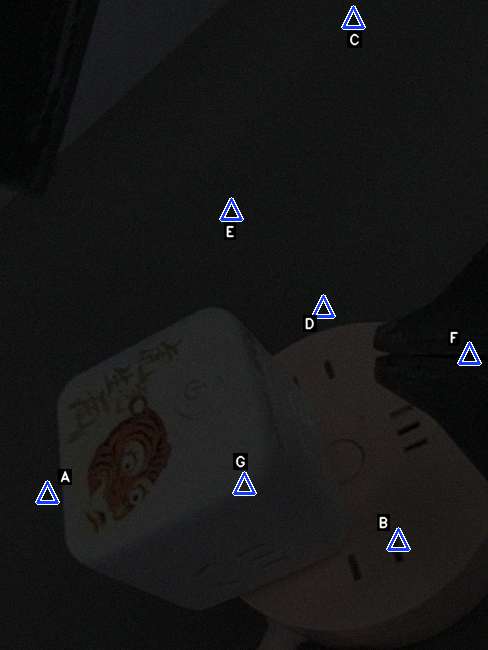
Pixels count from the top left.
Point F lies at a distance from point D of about 19.7cm.
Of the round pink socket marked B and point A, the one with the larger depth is point A.
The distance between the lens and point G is 15.8cm.
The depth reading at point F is 9.2cm.
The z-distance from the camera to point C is 40.0cm.
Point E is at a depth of 35.2cm.
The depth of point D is 28.9cm.
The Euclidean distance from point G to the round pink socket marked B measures 5.8cm.
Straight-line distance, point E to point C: 14.3cm.
